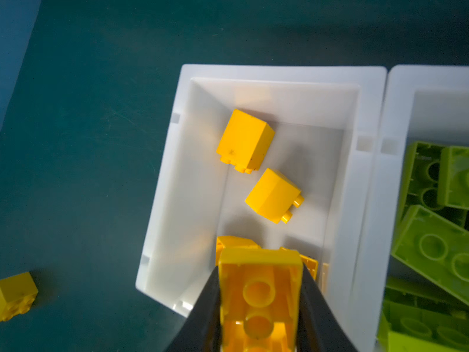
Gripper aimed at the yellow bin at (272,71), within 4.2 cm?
no
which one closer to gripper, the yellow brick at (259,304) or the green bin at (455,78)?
the yellow brick
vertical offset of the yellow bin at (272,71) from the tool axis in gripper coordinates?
up: 8.4 cm
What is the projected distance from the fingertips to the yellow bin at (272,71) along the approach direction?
7.1 cm
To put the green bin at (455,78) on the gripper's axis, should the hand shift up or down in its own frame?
up
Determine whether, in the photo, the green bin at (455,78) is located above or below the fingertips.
above
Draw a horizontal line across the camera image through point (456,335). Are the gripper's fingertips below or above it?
above
